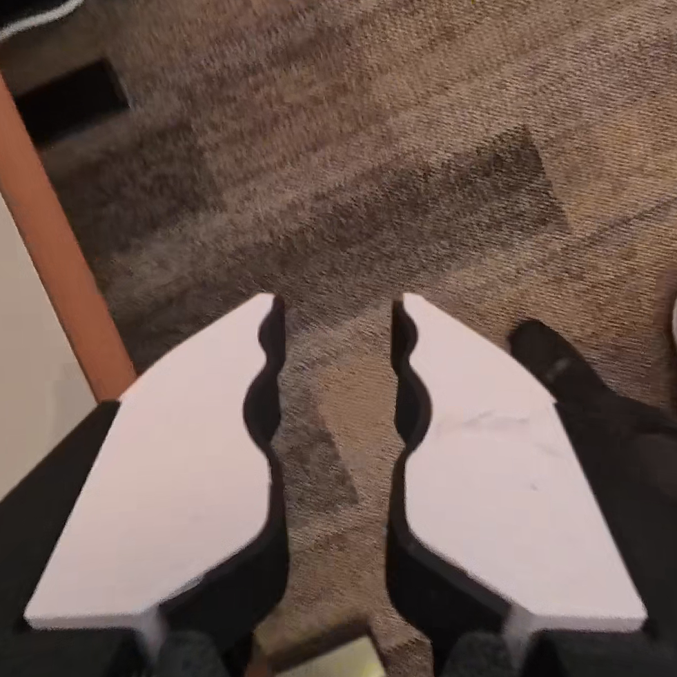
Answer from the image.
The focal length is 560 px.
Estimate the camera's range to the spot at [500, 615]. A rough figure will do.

0.06 m

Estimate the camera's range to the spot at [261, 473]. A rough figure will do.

0.08 m

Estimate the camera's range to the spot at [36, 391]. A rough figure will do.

0.14 m

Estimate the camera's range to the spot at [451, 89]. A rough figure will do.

0.92 m

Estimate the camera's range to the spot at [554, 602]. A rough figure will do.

0.06 m

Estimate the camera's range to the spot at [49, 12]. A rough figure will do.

0.90 m

